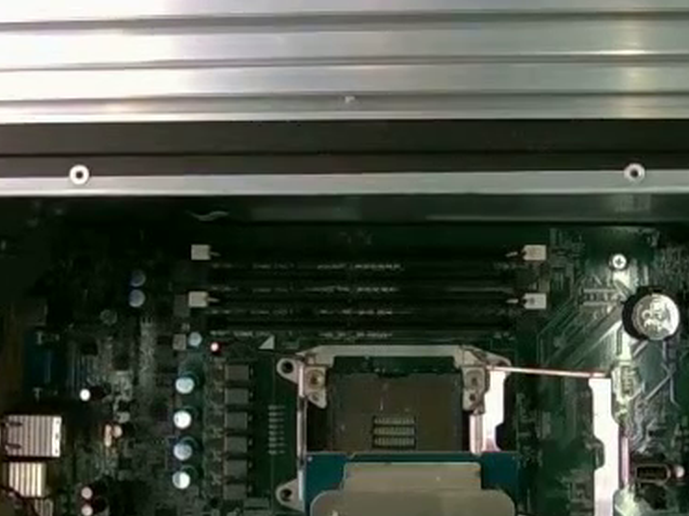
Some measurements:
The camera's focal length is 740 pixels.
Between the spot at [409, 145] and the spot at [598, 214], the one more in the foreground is the spot at [409, 145].
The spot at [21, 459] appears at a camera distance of 12.0 inches.
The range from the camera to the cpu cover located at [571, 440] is 12.5 inches.
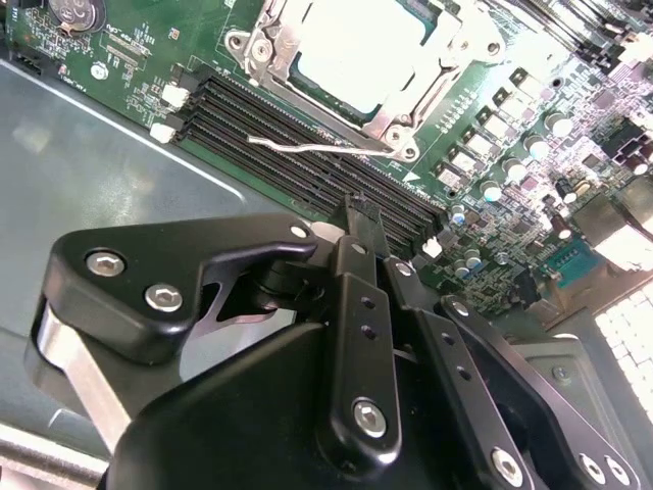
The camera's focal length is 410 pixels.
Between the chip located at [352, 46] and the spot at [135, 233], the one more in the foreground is the spot at [135, 233].
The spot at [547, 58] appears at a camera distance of 6.5 inches.
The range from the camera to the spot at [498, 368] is 4.1 inches.
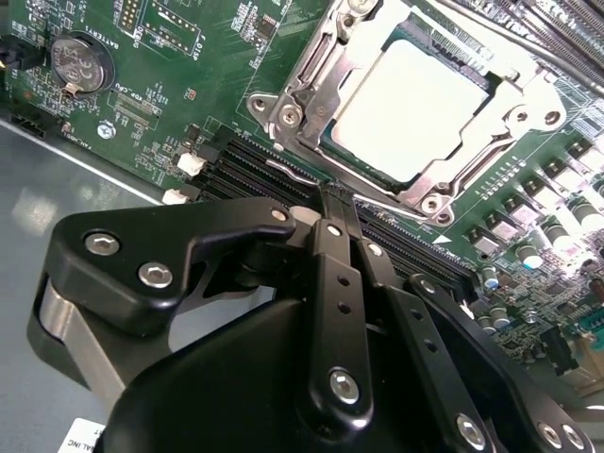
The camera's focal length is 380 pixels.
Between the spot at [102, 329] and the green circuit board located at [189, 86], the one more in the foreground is the spot at [102, 329].
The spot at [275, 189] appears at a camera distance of 6.5 inches.
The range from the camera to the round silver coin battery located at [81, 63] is 5.5 inches.
